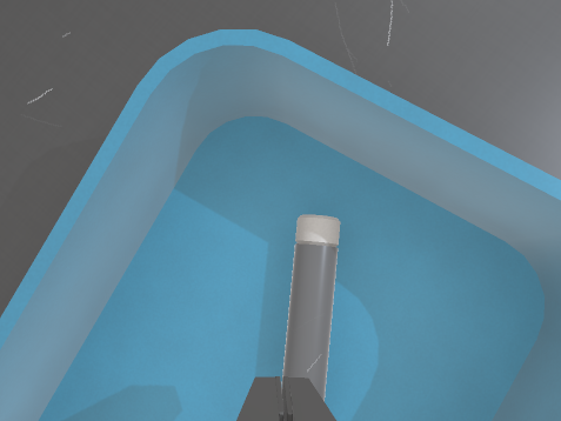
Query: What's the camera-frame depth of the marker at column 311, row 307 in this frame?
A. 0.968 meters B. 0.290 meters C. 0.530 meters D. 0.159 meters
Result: D
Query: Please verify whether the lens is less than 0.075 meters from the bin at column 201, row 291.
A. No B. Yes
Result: A
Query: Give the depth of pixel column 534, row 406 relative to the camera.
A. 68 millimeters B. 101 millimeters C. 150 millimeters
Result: C
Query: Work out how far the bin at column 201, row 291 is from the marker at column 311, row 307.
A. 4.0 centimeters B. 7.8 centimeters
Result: A
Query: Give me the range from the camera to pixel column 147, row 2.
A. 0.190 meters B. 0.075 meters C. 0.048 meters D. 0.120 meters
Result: A
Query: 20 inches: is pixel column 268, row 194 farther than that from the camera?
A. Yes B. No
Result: B
